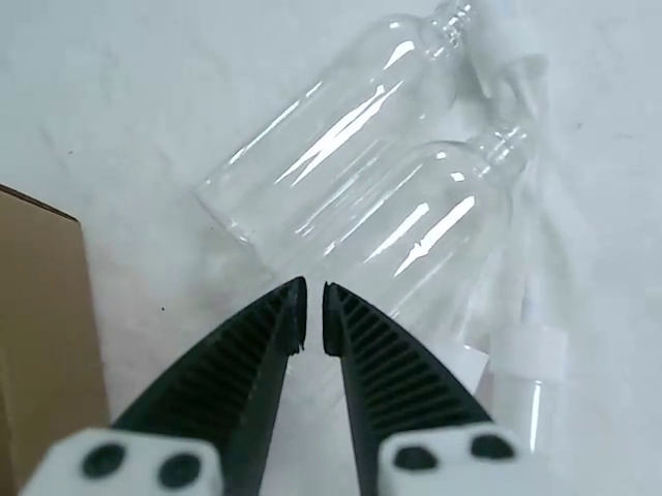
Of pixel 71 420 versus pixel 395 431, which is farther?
pixel 71 420

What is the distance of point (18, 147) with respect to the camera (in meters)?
0.20

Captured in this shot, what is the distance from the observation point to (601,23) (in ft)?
0.62

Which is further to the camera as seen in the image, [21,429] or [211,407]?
[21,429]

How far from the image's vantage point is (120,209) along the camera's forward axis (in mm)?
188

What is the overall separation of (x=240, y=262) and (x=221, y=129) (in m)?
0.06

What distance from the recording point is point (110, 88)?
0.661 feet

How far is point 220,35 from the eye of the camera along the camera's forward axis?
202 millimetres

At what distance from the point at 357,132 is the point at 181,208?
0.250ft

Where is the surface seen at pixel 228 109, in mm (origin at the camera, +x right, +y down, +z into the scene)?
(-46, -58, 194)

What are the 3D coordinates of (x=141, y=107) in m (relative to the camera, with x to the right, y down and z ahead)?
(-0.084, -0.059, 0.198)

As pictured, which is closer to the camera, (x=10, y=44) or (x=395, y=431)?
(x=395, y=431)

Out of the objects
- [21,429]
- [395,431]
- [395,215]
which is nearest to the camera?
[395,431]

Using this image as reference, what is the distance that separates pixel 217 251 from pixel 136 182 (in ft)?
0.15

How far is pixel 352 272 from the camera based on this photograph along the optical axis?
176mm

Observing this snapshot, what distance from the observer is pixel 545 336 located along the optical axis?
0.488 feet

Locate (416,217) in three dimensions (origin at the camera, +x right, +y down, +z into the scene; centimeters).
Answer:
(2.9, -1.2, 17.6)

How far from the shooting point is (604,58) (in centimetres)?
18.7

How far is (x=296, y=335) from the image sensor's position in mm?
132

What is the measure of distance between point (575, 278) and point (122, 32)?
0.21 metres

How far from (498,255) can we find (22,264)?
16.0 cm

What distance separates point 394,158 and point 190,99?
8.9cm

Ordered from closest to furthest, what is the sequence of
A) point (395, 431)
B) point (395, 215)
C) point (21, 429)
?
1. point (395, 431)
2. point (21, 429)
3. point (395, 215)
